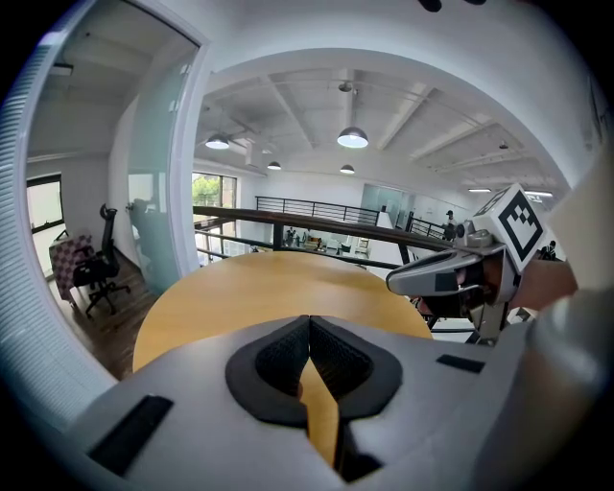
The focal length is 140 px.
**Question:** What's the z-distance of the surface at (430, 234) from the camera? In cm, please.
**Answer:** 456.1cm

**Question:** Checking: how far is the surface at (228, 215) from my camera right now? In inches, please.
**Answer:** 39.7in

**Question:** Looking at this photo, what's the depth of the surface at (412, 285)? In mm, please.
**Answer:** 136mm

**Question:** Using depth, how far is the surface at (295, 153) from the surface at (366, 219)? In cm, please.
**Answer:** 418.6cm

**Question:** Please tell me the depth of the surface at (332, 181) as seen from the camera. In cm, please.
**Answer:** 577.0cm

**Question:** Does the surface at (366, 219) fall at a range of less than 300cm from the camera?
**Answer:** nope

